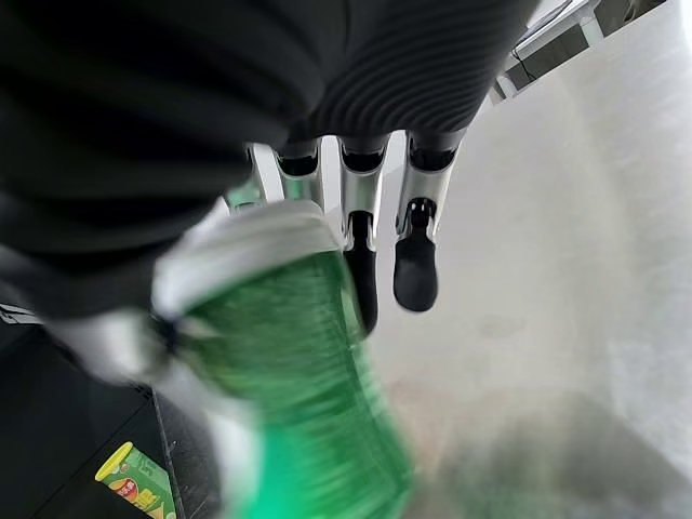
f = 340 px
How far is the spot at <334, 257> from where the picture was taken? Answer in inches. 3.4 inches
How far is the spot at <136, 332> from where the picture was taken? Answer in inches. 2.8 inches
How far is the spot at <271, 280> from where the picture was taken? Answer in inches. 3.3 inches
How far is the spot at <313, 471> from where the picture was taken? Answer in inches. 3.6 inches
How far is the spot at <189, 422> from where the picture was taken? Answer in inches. 10.1 inches
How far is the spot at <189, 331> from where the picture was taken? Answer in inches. 3.0 inches
